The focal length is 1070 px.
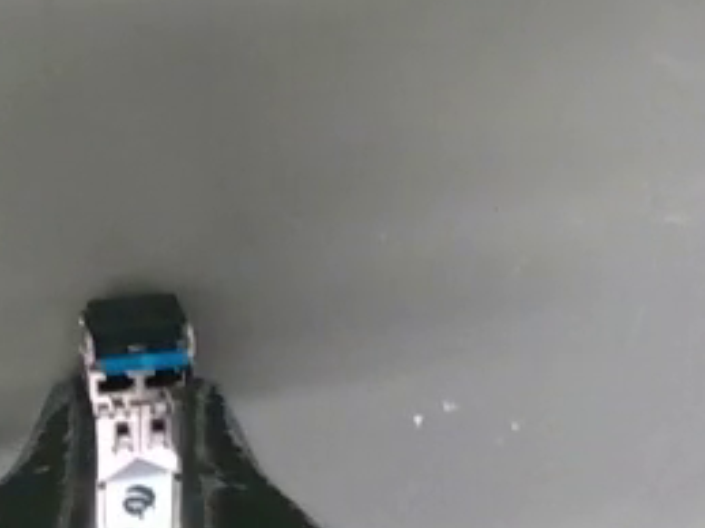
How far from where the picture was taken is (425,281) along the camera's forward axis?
0.157 m

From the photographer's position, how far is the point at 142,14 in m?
0.118

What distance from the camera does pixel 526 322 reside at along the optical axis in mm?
169

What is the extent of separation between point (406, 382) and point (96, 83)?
0.235 ft

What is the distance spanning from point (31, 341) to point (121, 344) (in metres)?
0.013

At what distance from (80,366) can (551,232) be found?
0.230ft

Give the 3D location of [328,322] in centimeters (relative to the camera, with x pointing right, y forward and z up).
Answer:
(-0.4, 15.4, -0.8)

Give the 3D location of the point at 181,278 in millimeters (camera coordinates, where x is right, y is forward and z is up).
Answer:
(-23, 141, -2)

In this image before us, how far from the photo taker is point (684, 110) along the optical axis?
156 millimetres

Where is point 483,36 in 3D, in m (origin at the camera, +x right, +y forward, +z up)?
(0.016, 0.137, 0.028)

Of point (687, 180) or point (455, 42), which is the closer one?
point (455, 42)

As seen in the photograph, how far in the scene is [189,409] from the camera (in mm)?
135

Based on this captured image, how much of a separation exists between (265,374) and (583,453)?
66 millimetres

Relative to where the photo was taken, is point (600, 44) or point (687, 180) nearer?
point (600, 44)

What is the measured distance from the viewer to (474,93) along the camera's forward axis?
0.141 m

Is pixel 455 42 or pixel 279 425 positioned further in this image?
pixel 279 425

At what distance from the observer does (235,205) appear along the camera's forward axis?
0.137 meters

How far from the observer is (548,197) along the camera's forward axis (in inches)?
6.15

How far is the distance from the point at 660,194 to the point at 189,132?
0.240 feet

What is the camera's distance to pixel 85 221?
0.427 feet

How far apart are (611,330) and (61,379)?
0.087 meters
